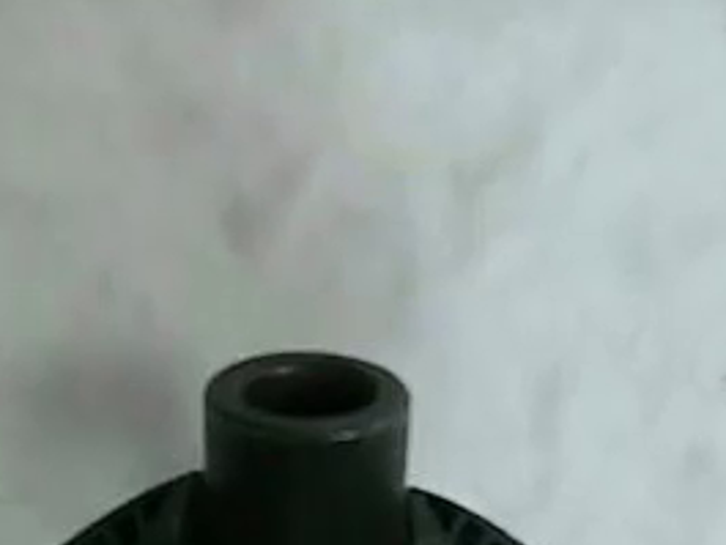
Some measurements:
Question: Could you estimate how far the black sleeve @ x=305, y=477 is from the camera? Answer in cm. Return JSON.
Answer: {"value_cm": 11.2}

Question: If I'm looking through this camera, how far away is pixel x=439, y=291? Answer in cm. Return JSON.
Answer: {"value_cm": 14.6}

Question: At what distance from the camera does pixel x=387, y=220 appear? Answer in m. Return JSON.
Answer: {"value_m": 0.145}

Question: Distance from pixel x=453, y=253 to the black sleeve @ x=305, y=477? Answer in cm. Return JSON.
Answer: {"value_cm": 4.3}

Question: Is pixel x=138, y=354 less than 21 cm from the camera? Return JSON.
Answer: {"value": true}

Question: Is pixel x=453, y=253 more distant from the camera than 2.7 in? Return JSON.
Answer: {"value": true}

